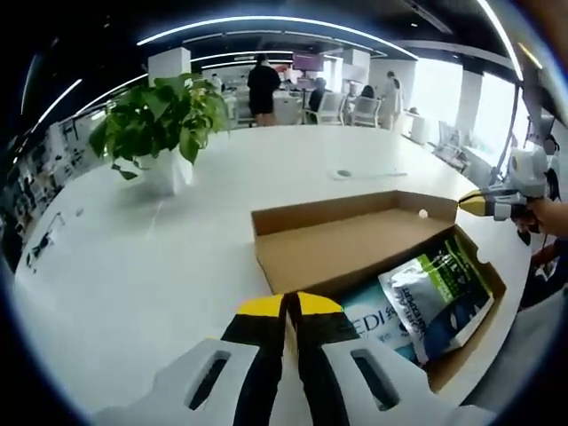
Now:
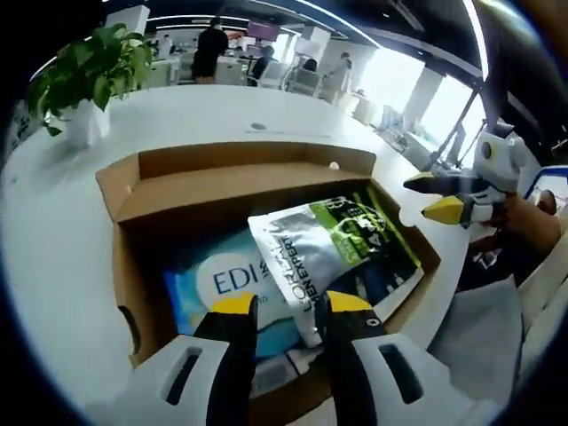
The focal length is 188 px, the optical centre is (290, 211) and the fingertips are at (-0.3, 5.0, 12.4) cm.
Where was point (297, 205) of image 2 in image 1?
[408, 260]
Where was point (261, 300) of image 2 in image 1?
[386, 336]
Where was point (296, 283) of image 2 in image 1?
[413, 321]
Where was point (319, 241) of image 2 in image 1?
[426, 288]
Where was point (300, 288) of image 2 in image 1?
[416, 324]
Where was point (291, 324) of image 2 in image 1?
[408, 350]
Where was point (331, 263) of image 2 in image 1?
[435, 303]
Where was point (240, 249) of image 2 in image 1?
[371, 300]
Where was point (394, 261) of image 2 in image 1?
[474, 295]
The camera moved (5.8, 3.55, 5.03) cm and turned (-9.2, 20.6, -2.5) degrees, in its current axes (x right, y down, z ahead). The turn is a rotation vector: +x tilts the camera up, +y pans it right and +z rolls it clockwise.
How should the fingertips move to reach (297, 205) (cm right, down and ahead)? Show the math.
In image 1: (408, 260)
Lens distortion: too large to triangulate
Estimated depth ≈ 19.4 cm
Right of the camera = (x - centre x) * depth / focal length = (297 - 290) * 19.4 / 188 = 0.7 cm
Down from the camera = (y - centre y) * depth / focal length = (205 - 211) * 19.4 / 188 = -0.6 cm
From the fingertips = (right, down, depth) - fingertips = (0.7, -0.6, 19.4) - (-0.3, 5.0, 12.4) = (1.0, -5.6, 7.0) cm
Between the fingers? no
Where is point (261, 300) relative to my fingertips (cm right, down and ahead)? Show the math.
In image 1: (386, 336)
Lens distortion: too large to triangulate
Estimated depth ≈ 14.0 cm
Right of the camera ≈ -2.4 cm
Down from the camera ≈ 7.2 cm
From the fingertips = (right, down, depth) - fingertips = (-2.4, 7.2, 14.0) - (-0.3, 5.0, 12.4) = (-2.1, 2.2, 1.6) cm
Between the fingers? no
